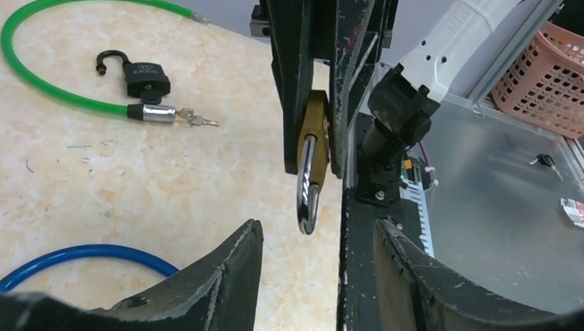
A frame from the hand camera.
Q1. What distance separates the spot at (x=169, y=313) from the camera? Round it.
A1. Approximately 0.07 metres

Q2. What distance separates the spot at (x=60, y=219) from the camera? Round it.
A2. Approximately 0.40 metres

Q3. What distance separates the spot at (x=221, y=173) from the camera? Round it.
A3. Approximately 0.50 metres

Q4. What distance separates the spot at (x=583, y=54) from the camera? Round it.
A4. Approximately 0.88 metres

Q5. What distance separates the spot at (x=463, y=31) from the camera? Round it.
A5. Approximately 0.45 metres

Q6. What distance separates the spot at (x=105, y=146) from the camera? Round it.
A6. Approximately 0.48 metres

